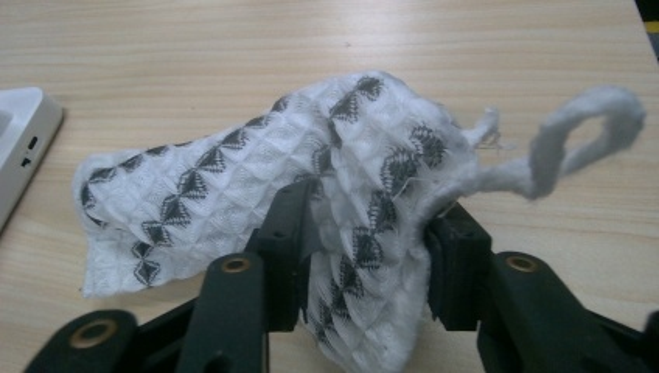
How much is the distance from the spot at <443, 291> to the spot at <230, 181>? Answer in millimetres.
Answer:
67
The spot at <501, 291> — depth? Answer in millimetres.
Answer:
62
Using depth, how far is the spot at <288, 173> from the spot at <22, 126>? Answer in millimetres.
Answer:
195
